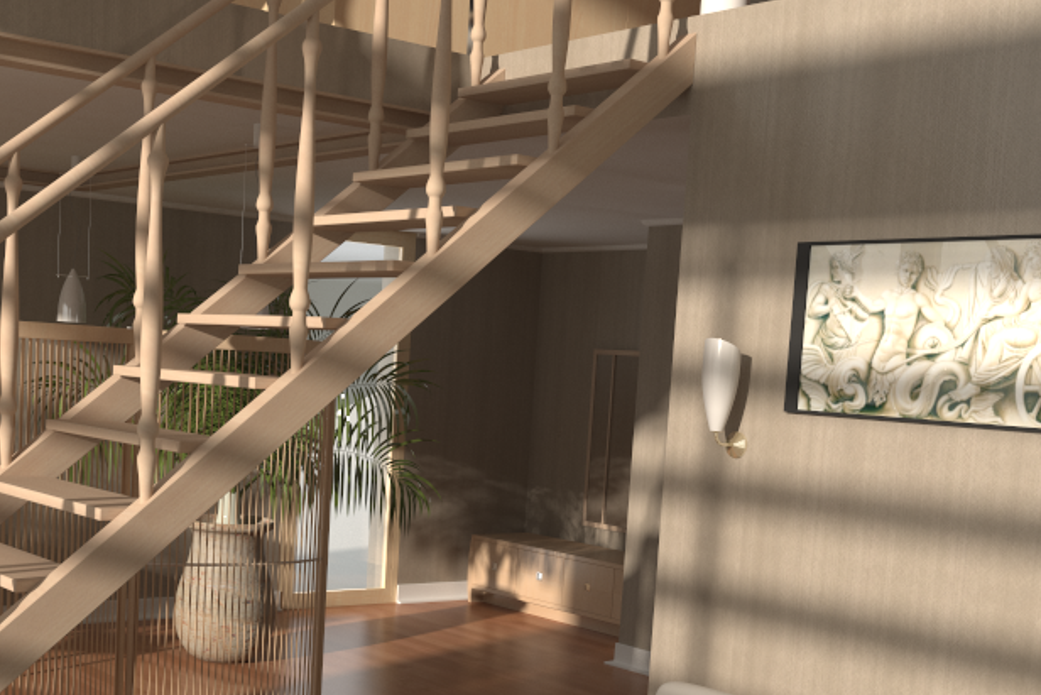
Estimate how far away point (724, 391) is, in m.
4.419
